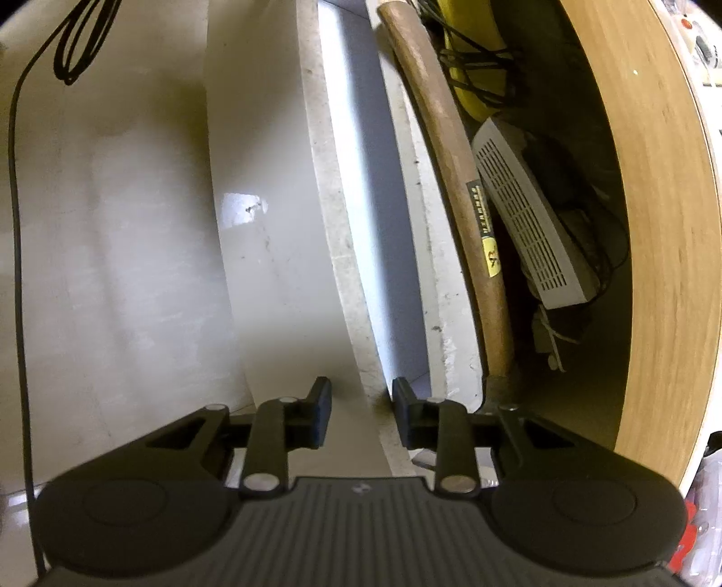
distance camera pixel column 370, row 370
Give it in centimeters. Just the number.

13.4

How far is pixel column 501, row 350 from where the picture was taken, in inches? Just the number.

10.2

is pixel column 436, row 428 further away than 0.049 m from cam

yes

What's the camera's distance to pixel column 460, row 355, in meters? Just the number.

0.249

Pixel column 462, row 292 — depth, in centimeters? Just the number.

24.5

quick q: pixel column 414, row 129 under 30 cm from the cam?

yes

